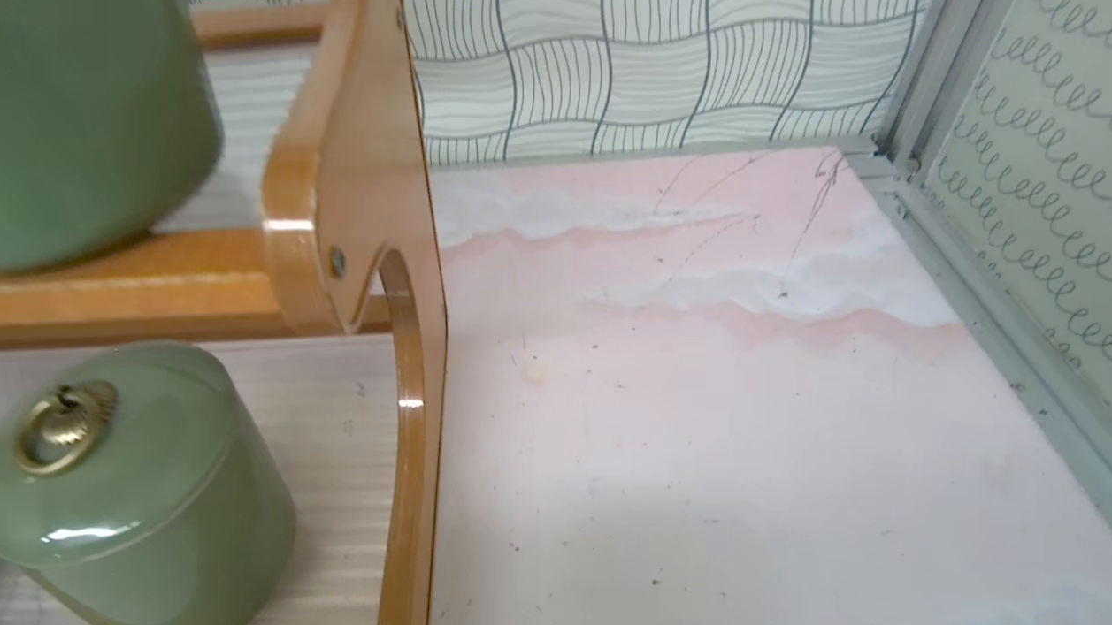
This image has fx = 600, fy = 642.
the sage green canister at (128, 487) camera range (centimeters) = 16
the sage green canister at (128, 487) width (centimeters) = 9
